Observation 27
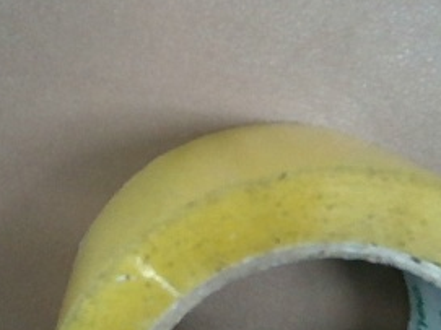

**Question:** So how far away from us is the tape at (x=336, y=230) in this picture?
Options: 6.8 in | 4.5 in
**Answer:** 4.5 in

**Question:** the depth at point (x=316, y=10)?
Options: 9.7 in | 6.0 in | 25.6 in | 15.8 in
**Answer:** 6.0 in

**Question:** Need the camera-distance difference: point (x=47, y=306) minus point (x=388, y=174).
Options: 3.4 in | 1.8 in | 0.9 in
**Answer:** 1.8 in

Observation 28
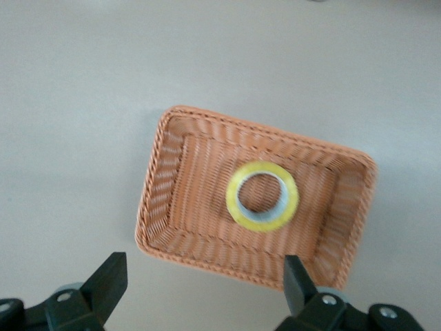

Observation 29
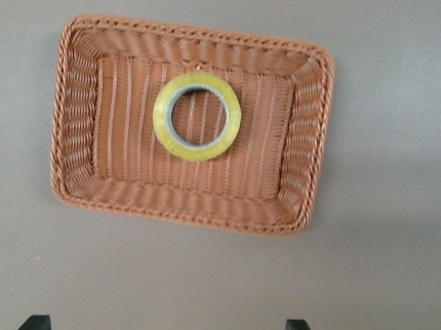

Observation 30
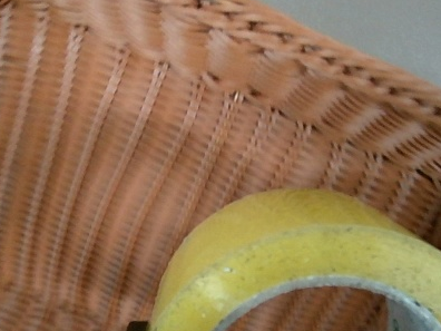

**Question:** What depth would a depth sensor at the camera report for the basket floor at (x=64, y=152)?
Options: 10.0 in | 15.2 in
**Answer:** 10.0 in

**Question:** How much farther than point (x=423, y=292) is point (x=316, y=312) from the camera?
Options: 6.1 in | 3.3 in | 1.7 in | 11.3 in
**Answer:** 6.1 in

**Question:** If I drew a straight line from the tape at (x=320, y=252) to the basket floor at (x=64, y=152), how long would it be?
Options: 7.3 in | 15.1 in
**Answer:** 7.3 in

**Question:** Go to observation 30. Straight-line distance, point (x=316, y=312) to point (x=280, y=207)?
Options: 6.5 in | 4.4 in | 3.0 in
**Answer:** 6.5 in

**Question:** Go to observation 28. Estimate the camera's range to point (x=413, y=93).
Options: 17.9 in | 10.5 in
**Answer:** 17.9 in

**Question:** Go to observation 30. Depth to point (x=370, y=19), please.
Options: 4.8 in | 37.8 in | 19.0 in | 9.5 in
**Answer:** 9.5 in

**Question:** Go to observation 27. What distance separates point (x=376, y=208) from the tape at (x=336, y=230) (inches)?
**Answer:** 0.3 in

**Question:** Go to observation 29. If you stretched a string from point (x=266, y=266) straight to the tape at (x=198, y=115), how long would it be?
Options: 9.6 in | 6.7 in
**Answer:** 9.6 in

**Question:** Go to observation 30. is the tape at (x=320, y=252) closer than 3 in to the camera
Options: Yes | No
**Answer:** No

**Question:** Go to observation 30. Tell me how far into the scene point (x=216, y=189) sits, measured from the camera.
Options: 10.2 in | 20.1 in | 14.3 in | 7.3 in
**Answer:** 10.2 in

